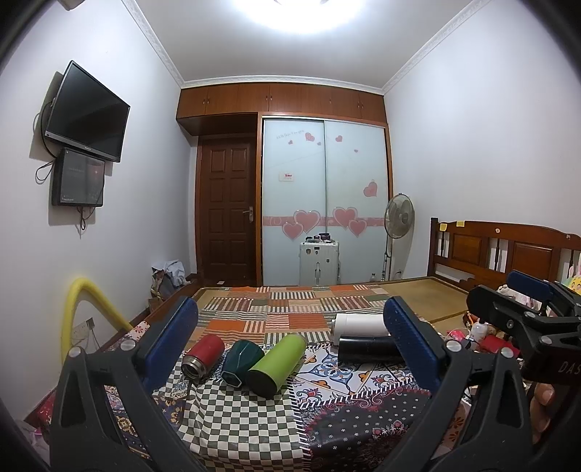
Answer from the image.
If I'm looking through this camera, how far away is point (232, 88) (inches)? 83.8 in
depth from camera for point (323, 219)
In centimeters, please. 236.7 cm
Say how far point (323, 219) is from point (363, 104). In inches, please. 59.3 in
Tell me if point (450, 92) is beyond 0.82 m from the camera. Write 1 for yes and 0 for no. 1
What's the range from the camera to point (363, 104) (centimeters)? 226.6 cm
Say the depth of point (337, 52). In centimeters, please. 160.5 cm
